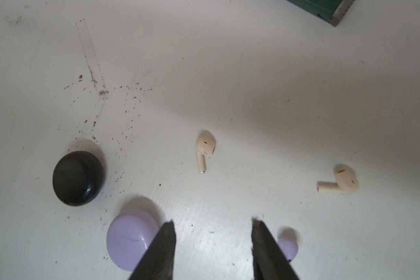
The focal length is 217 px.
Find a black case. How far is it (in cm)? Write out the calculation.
Location: (78, 179)
Edge pixels: (56, 164), (98, 192)
Span in pixels = √((98 - 56)² + (192 - 164)²) = 50 px
True span ≈ 4.9 cm
Depth = focal length × true span / span in pixels = 217 × 4.9 / 50 = 21.3 cm
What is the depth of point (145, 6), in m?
0.230
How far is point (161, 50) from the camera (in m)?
0.223
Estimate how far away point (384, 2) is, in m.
0.190
